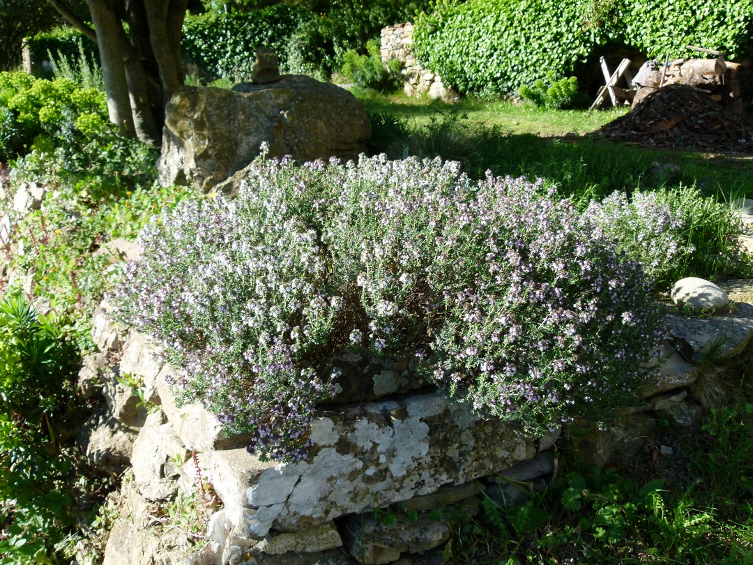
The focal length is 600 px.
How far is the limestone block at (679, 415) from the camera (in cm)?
366.0
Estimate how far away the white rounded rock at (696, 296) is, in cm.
400.4
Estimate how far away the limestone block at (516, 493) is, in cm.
324.8
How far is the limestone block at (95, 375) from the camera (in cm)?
432.0
